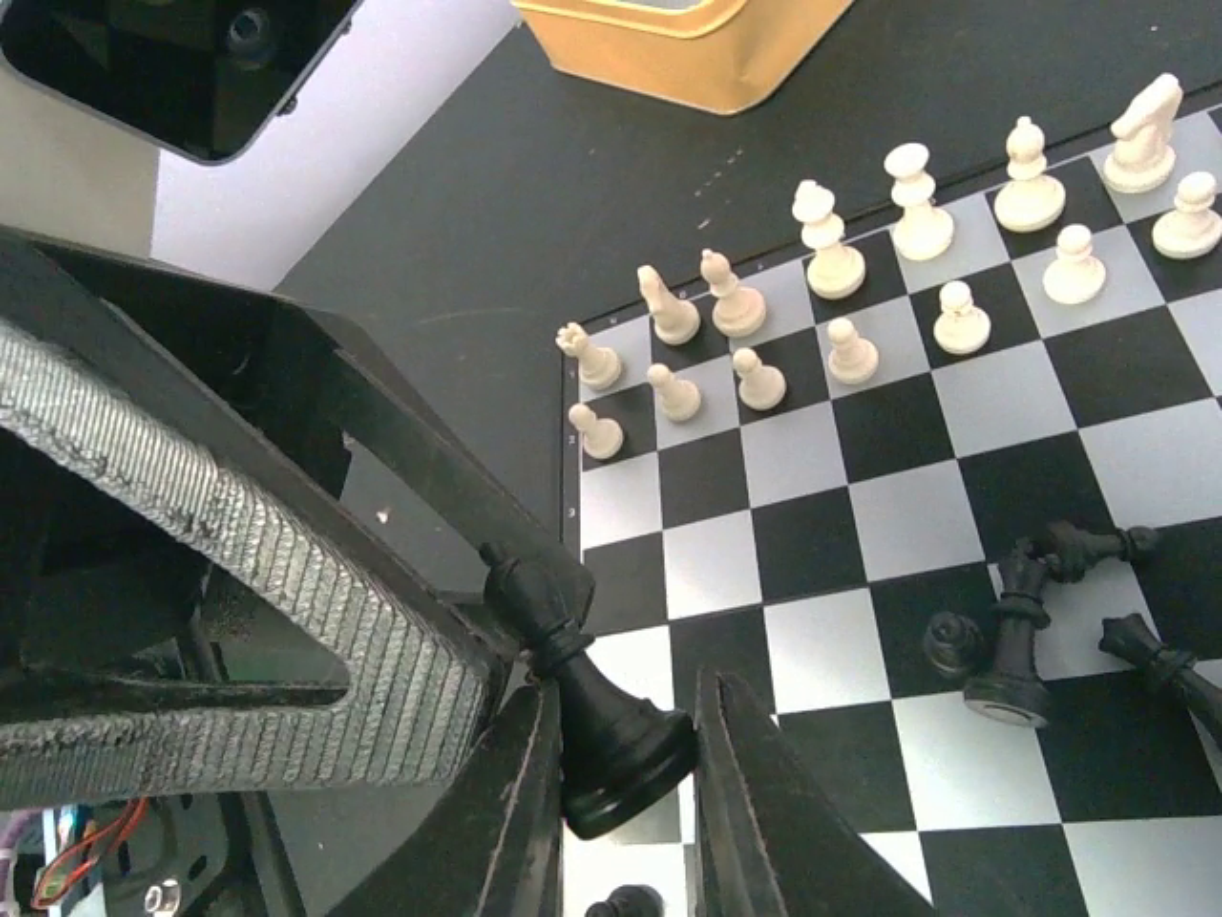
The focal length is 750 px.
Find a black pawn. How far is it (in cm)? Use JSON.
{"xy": [1169, 673], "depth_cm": 16.0}
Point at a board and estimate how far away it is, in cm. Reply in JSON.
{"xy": [783, 545], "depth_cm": 23.1}
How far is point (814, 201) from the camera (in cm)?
23.2
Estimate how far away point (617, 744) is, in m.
0.085
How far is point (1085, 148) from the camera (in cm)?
24.0
